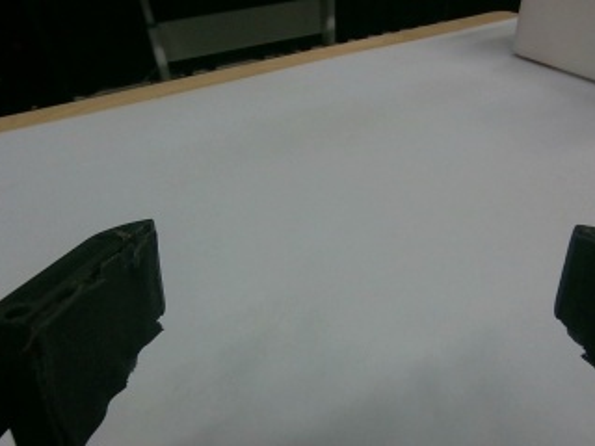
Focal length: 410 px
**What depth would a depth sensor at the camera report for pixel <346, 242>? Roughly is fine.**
229 mm

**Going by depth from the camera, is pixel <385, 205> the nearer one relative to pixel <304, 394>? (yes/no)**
no

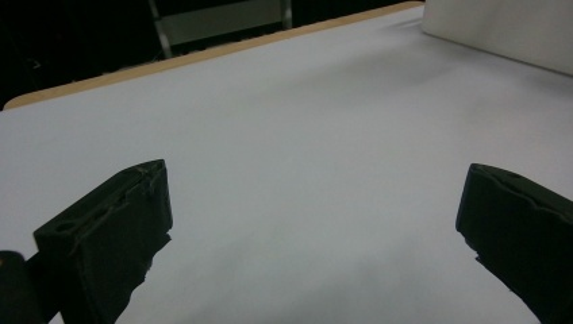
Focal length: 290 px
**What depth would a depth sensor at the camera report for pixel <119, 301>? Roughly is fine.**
65 mm

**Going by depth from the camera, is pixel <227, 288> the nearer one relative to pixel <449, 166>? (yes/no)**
yes

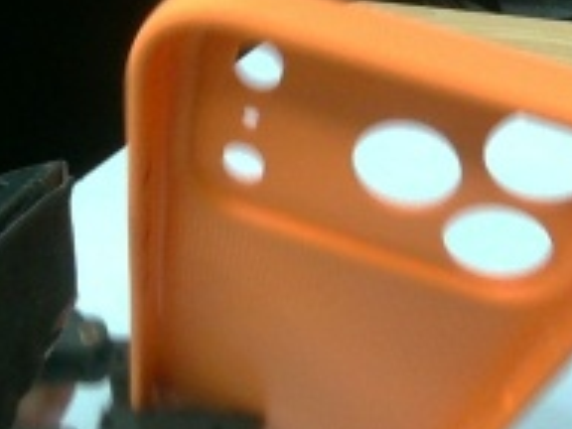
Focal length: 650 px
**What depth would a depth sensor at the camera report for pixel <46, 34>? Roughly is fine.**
982 mm

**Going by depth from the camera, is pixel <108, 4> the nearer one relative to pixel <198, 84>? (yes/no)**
no

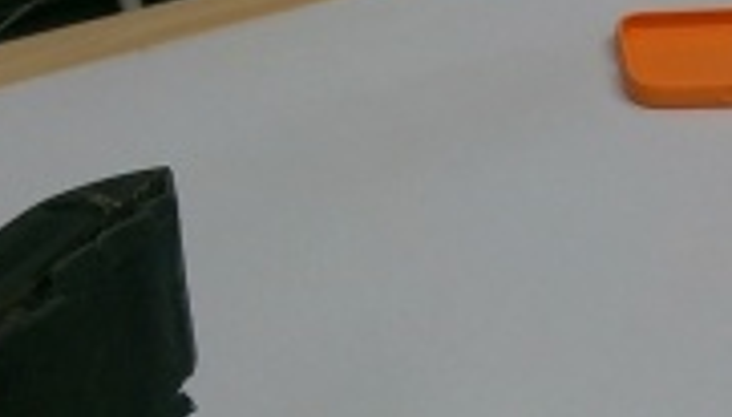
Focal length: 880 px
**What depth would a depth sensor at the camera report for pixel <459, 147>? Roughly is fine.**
355 mm

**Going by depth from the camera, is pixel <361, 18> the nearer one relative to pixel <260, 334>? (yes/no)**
no

